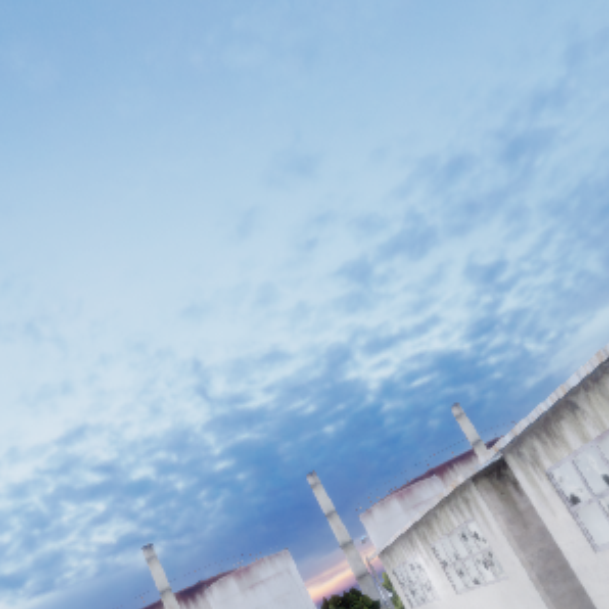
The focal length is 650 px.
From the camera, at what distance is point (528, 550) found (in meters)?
17.8

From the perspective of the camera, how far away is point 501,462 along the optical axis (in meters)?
19.1

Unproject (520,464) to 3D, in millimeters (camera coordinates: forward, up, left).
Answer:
(15845, -4109, -5306)

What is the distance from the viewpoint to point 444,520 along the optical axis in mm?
21951

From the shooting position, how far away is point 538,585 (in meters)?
17.3

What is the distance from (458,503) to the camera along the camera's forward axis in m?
20.3

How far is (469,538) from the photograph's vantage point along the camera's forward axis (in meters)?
33.5

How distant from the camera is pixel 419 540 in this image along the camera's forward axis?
2532cm

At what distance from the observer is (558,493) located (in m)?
14.7

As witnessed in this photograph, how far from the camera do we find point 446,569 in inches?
935
